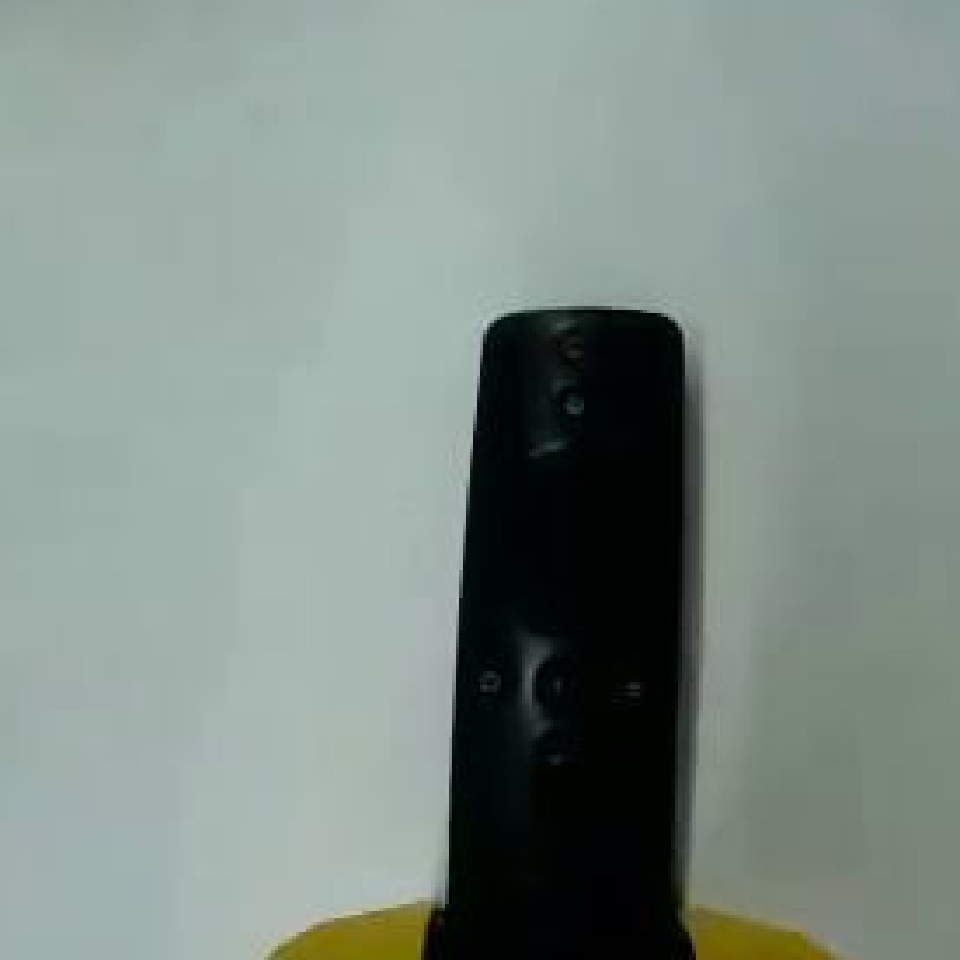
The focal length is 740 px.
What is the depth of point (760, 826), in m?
0.124
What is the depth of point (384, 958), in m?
0.084
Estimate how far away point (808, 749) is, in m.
0.126
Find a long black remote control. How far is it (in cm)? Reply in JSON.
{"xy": [554, 930], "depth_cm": 10.2}
